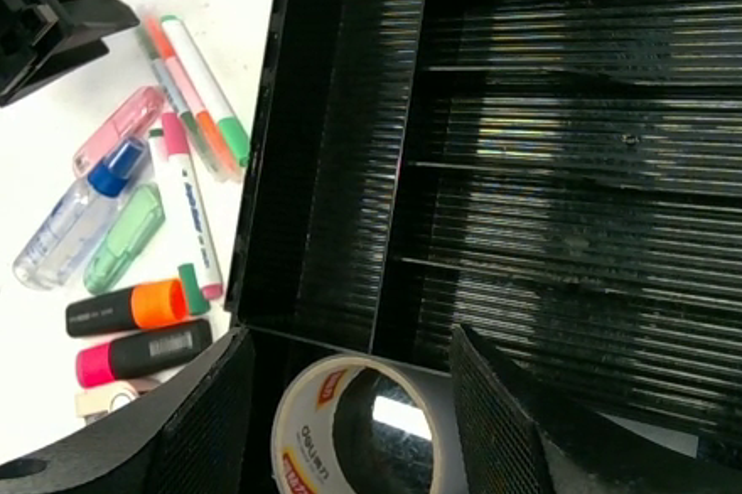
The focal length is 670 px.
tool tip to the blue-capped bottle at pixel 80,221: 33.4 cm
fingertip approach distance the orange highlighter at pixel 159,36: 29.6 cm
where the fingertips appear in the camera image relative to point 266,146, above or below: below
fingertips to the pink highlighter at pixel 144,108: 32.5 cm
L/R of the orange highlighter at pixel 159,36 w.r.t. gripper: left
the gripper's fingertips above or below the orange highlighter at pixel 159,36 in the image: below
